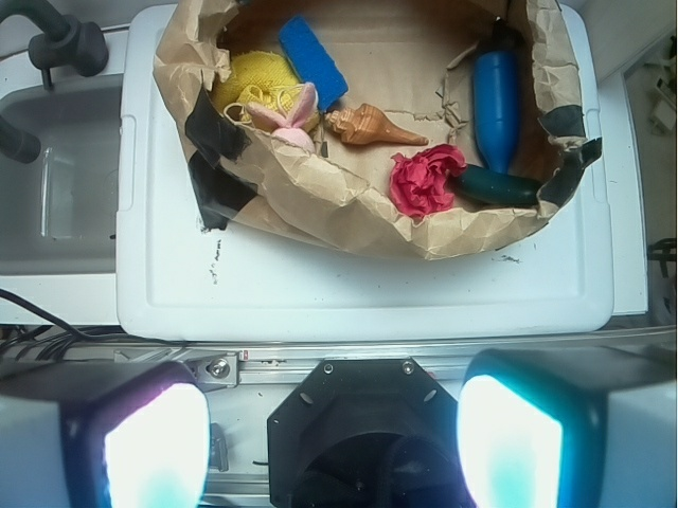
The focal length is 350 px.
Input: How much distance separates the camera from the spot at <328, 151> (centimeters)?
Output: About 28.6 cm
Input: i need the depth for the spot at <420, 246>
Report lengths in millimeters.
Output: About 183 mm
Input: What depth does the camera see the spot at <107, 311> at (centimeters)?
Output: About 31.1 cm
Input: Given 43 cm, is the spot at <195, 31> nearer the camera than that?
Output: Yes
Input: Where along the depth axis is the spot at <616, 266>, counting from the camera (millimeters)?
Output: About 284 mm
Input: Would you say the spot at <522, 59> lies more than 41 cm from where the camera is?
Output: No
